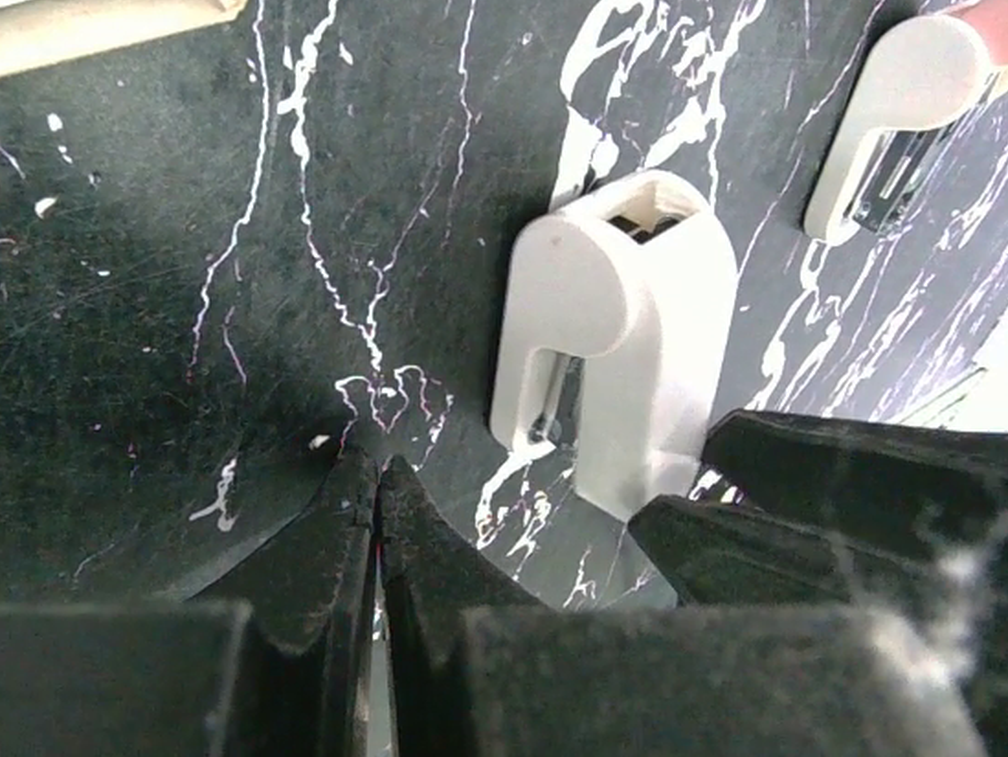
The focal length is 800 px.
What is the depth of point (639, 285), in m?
0.124
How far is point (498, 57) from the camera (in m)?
0.116
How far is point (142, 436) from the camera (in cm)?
11.3
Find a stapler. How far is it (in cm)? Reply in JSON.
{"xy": [621, 294], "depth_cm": 12.4}
